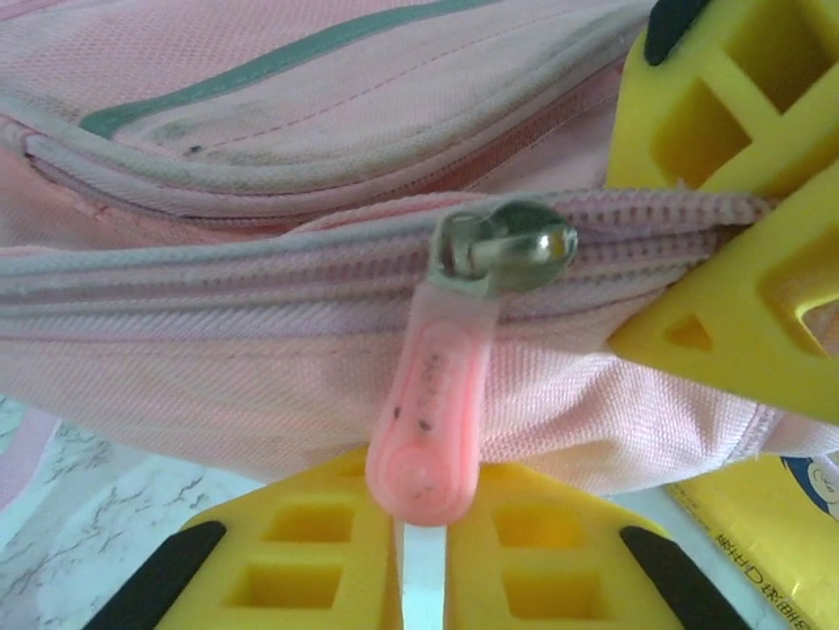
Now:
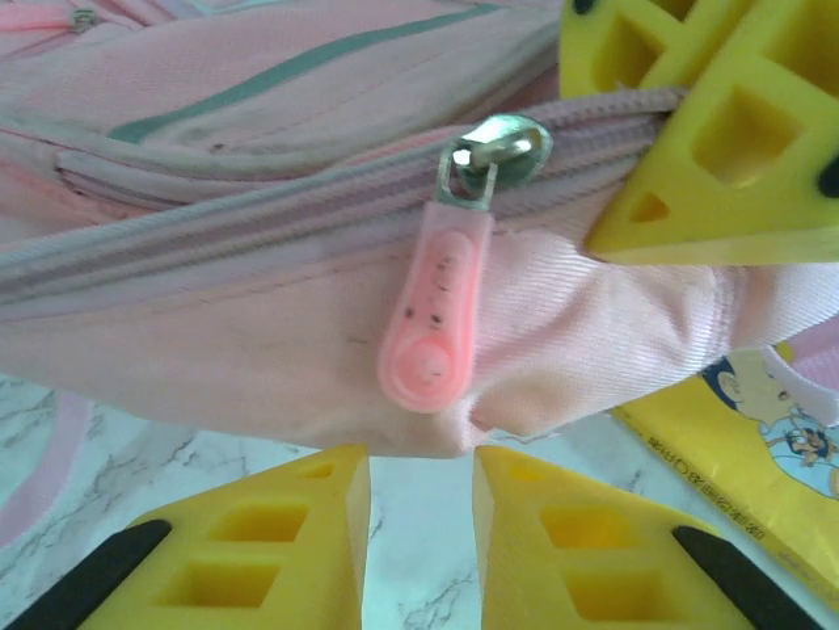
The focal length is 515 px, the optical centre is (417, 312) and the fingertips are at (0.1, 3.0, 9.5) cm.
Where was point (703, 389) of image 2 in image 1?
[788, 481]
